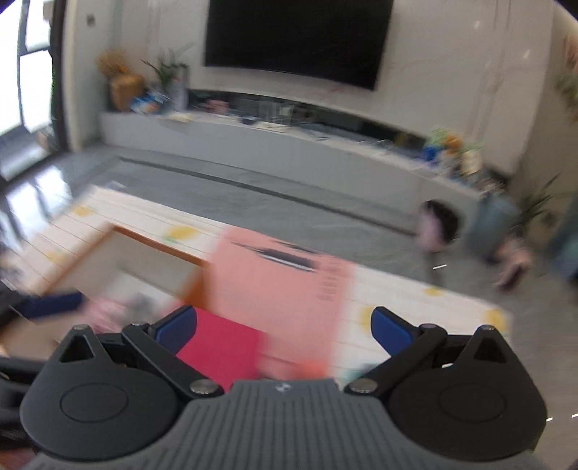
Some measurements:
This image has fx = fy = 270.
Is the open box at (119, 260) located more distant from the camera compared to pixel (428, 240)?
no
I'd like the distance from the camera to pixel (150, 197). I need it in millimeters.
About 1431 millimeters.
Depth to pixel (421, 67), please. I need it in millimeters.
It's about 1254 millimeters away.
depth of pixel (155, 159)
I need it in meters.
Close to 1.816 meters.
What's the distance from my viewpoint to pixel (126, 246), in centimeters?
Close to 41.8 centimeters.
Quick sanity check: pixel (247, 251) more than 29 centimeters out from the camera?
yes
